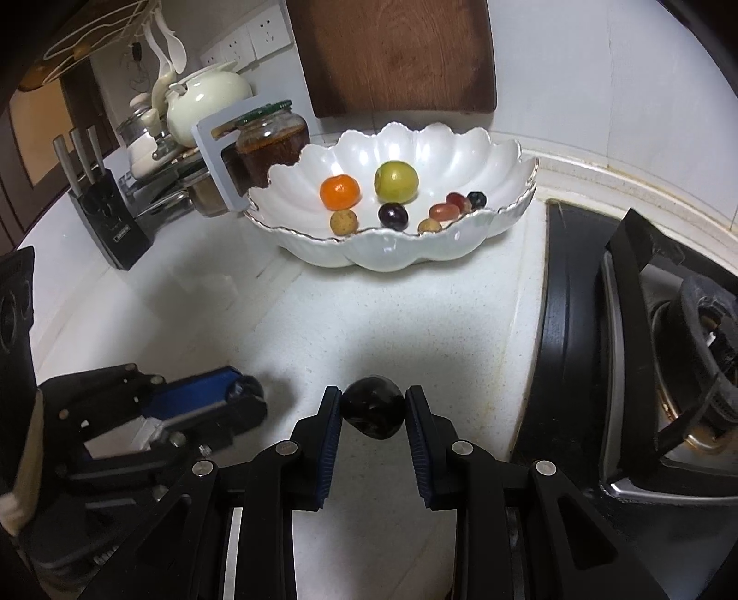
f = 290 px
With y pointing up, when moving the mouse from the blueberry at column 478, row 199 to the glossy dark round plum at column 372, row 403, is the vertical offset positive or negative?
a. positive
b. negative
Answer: b. negative
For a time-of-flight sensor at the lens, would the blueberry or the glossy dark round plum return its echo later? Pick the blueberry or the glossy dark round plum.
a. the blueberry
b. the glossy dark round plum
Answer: a. the blueberry
